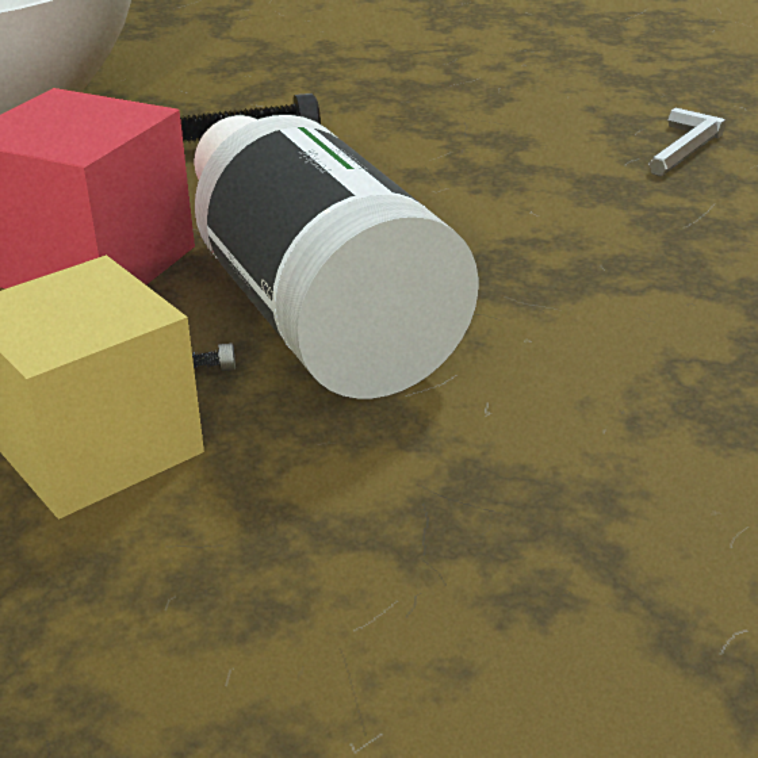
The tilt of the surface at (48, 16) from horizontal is 75°.
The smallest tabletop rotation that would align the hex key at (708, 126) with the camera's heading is 38°.
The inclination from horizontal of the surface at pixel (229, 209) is 64°.
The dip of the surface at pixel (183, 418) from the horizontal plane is 90°.
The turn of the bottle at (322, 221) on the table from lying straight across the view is 63°.
